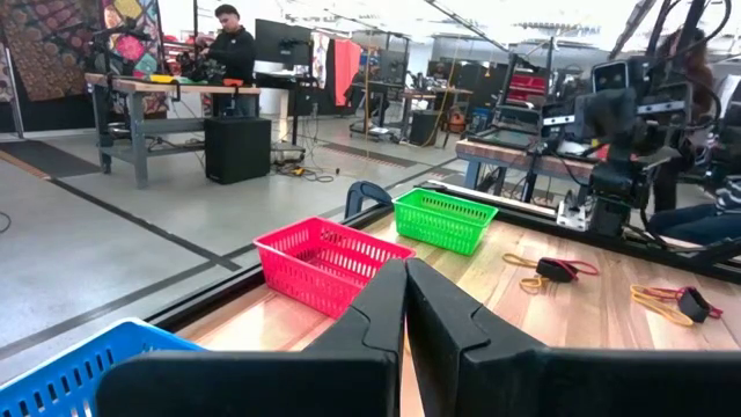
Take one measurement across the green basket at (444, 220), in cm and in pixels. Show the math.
Real size ≈ 14.2 cm
Opposite edges: (395, 208), (484, 232)
Apparent size = √((484 - 395)² + (232 - 208)²) = 92 px
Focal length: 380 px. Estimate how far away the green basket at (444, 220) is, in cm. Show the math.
Depth = focal length · real size / apparent size = 380 · 14.2 / 92 = 58.7 cm
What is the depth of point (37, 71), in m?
3.79
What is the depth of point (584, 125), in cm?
51.0
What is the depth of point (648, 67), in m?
0.54
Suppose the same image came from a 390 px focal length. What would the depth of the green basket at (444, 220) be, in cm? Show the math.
Depth = focal length · real size / apparent size = 390 · 14.2 / 92 = 60.2 cm
